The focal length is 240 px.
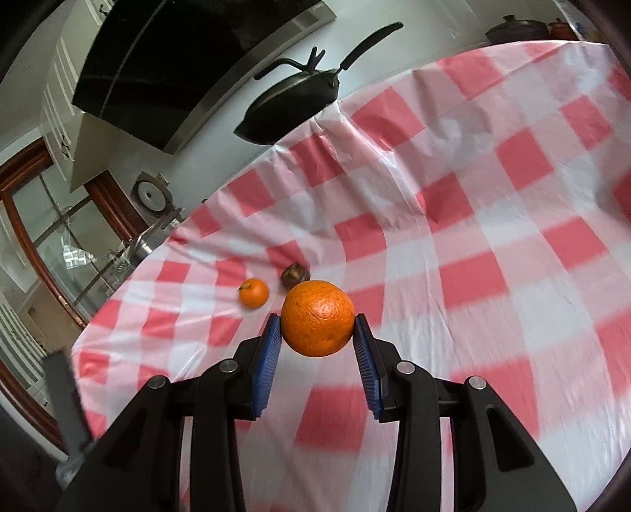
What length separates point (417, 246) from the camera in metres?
0.253

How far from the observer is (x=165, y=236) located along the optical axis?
0.964 m

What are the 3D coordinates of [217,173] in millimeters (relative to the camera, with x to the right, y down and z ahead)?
(-442, -398, 985)

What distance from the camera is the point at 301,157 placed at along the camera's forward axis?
0.260 metres

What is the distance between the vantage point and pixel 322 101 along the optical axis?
0.462 metres

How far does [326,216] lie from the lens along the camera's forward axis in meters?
0.302

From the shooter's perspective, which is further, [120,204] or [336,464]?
[120,204]

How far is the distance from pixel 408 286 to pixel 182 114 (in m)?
0.997

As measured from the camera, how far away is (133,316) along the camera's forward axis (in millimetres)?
306

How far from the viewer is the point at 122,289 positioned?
0.326m

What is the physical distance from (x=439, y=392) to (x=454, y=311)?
117 millimetres

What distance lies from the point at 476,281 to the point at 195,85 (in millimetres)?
986

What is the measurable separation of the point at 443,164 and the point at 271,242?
24.7cm

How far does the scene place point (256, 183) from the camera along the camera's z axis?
0.975 ft

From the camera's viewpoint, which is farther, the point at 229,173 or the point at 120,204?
the point at 120,204

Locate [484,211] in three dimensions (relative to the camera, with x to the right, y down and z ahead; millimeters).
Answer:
(181, -53, 212)

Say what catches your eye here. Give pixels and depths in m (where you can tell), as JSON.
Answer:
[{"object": "brown fruit", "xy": [294, 275], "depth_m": 0.322}, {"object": "range hood", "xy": [189, 59]}, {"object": "tangerine", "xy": [254, 292], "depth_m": 0.341}]

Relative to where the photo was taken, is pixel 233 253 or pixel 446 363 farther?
pixel 233 253
